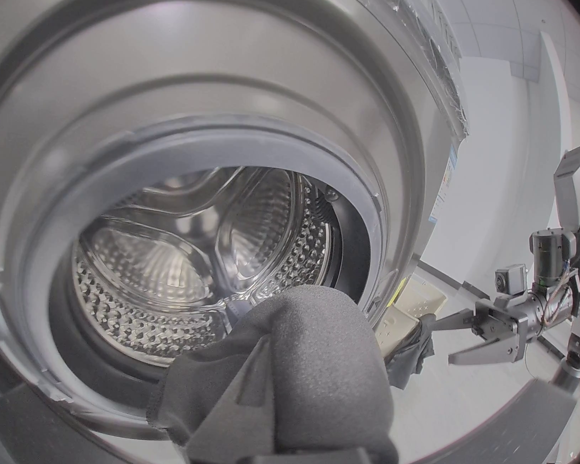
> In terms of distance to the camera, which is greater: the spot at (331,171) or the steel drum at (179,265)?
The steel drum at (179,265) is the more distant one.
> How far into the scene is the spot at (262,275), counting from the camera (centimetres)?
The camera is 50.1 cm from the spot at (262,275).
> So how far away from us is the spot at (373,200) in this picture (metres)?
The spot at (373,200) sits about 0.138 m away.
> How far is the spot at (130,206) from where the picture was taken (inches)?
Looks like 10.7 in.
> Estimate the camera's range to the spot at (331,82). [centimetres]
8.3 cm from the camera.
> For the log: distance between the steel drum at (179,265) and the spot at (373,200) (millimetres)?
Close to 401 mm.
